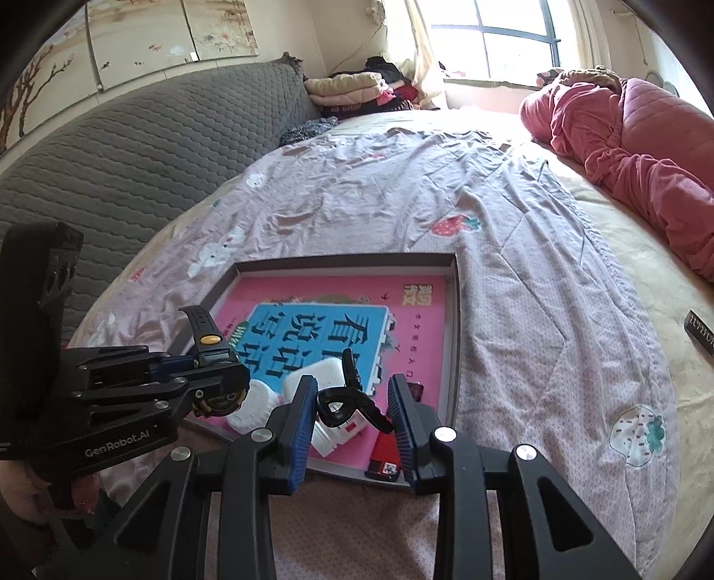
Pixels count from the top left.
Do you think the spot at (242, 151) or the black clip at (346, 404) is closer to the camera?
The black clip at (346, 404) is closer to the camera.
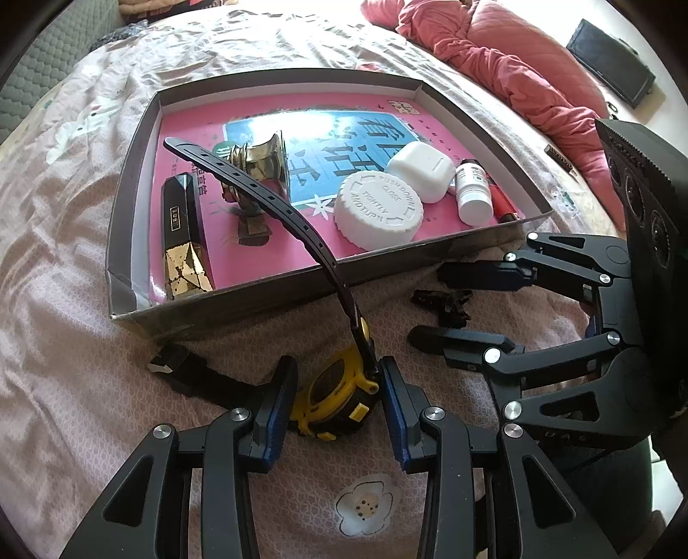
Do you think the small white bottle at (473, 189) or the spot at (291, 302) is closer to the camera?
The spot at (291, 302) is closer to the camera.
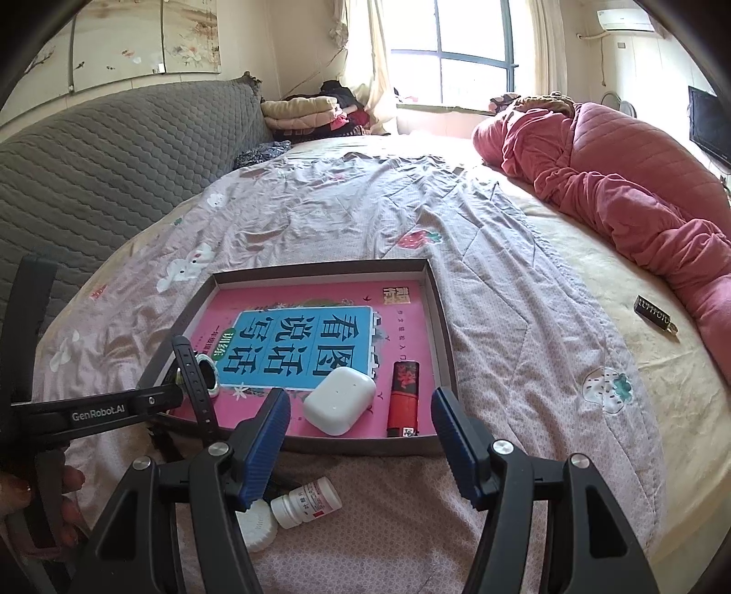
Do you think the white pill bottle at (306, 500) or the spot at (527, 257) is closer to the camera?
The white pill bottle at (306, 500) is closer to the camera.
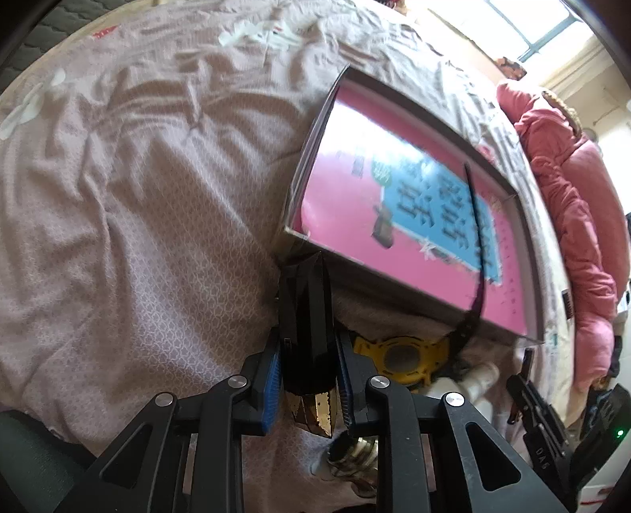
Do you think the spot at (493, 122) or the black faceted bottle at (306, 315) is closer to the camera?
The black faceted bottle at (306, 315) is closer to the camera.
